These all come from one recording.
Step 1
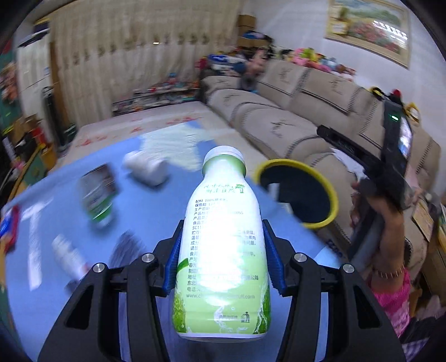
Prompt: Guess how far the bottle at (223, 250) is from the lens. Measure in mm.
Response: 81

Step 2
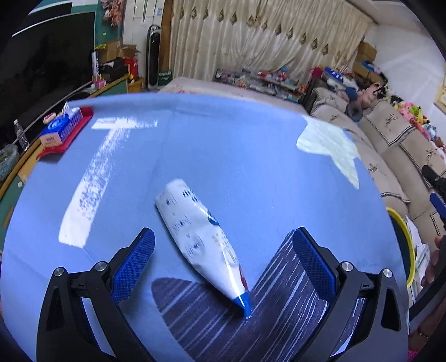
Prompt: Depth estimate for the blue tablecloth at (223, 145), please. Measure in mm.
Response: 208

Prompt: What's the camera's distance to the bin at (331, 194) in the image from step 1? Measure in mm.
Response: 405

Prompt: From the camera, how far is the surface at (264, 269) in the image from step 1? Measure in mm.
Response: 80

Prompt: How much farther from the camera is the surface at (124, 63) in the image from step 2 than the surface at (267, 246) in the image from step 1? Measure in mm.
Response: 1329

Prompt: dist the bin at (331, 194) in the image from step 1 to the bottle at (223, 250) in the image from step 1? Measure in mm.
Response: 446

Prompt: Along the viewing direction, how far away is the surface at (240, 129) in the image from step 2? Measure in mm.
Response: 233

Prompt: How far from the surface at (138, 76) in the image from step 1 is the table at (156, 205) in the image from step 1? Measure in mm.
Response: 2754

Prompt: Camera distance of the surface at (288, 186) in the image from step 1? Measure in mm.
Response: 526

